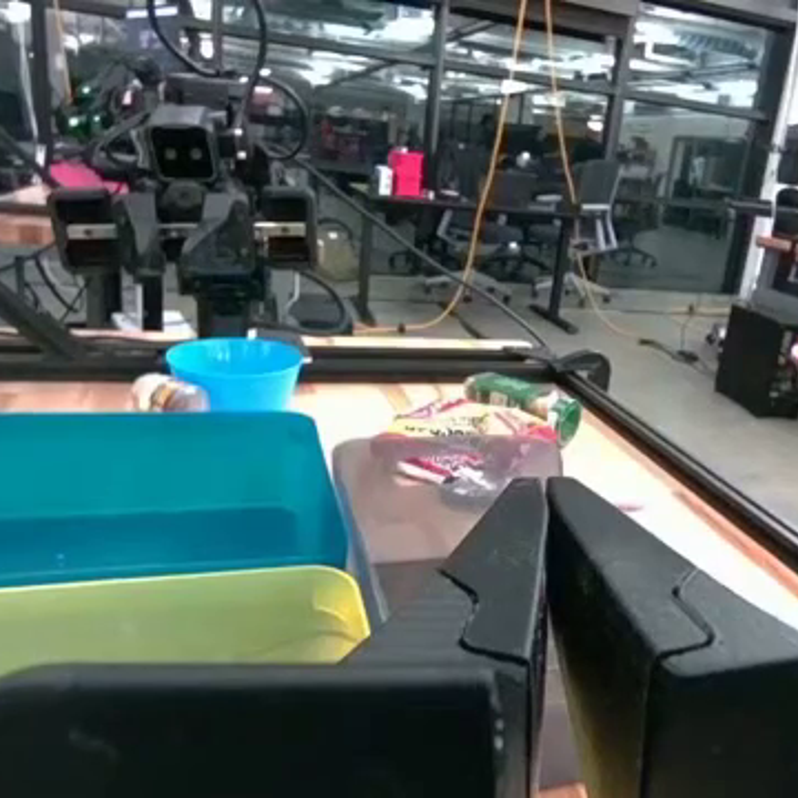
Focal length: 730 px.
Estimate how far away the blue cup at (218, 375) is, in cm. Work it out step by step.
Actual span ≈ 10.2 cm
Endpoints: (174, 375), (298, 375)
Span in pixels = 298 - 174 = 124 px
Distance from the camera = focal length · actual span / span in pixels = 730 · 10.2 / 124 = 60.0 cm
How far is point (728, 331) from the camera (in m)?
3.581
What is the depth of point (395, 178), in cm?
402.7
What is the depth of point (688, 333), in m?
4.788
